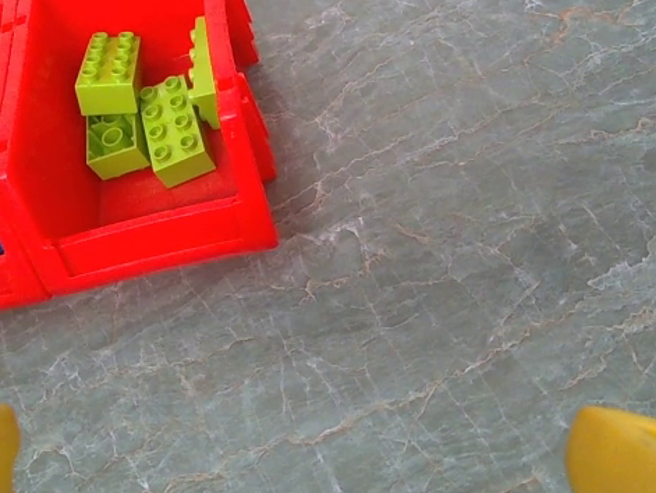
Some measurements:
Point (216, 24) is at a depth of 25.4 cm.
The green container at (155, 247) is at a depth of 25.6 cm.
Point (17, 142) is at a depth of 24.9 cm.
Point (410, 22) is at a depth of 33.5 cm.
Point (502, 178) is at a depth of 28.0 cm.
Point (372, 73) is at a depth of 32.4 cm.
